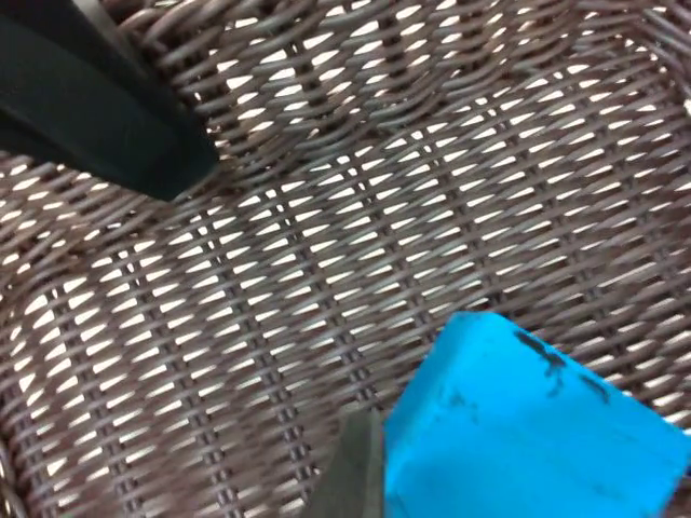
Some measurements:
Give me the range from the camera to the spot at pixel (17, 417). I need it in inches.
approx. 8.2 inches

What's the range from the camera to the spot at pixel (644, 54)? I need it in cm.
approx. 21.1 centimetres

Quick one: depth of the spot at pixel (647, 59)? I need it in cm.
approx. 21.1 centimetres

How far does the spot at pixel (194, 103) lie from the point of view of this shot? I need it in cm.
approx. 17.7 centimetres

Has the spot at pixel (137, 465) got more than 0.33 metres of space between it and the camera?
no

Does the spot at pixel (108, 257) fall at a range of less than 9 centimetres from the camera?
no

